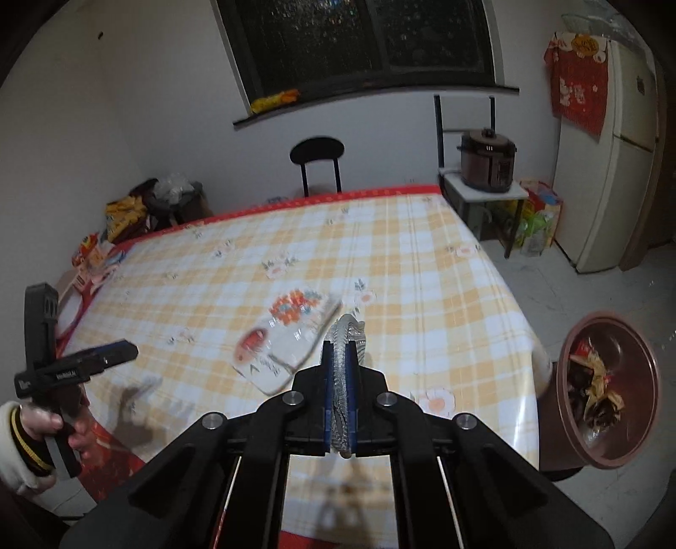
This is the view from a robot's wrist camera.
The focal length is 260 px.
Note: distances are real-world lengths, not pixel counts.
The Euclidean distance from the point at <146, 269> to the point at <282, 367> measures 23.4 in.
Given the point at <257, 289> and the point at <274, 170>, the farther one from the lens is the point at <274, 170>.
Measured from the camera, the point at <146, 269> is 24.2 in away.
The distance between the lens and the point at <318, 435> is 2.7 in.
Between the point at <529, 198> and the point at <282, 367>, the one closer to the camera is the point at <282, 367>.
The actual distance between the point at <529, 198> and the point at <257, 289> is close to 63.2 in.
